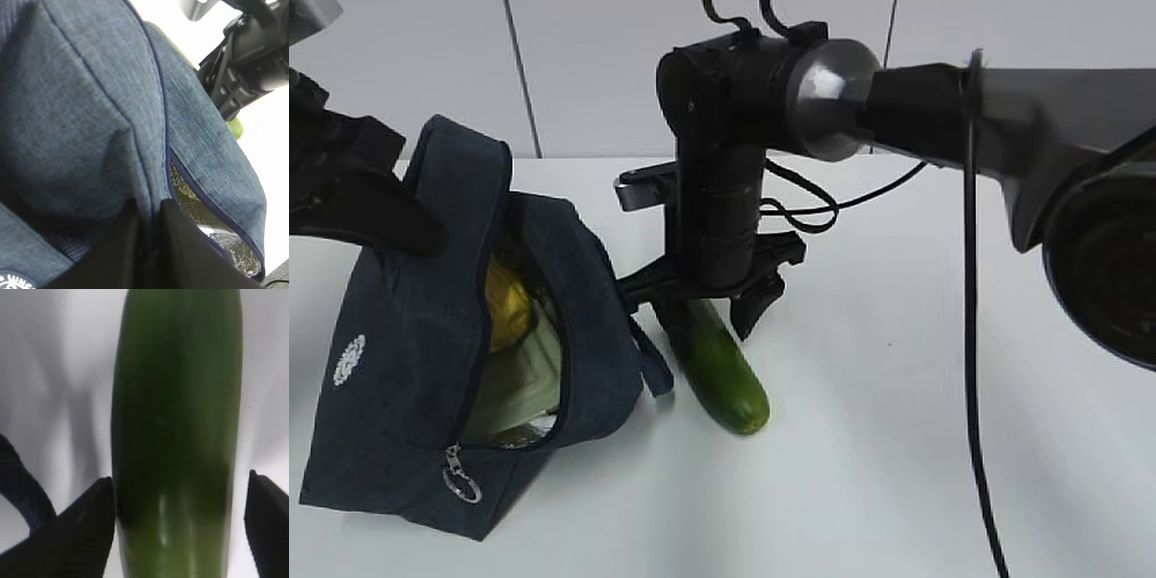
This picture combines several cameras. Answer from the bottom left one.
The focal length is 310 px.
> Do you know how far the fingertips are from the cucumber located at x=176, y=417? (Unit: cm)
3.6 centimeters
